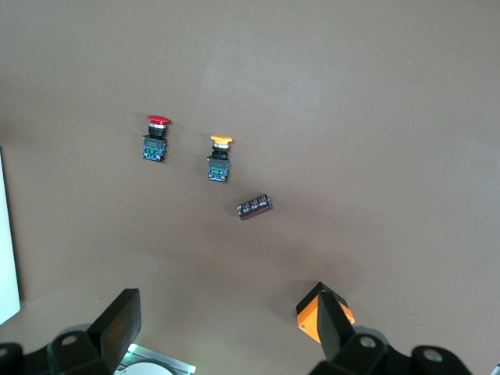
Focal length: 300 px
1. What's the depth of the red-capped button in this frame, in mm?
That's 526 millimeters.
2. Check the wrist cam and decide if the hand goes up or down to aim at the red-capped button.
Up, as the camera sees it.
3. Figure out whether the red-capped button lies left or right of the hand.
From what I can see, left.
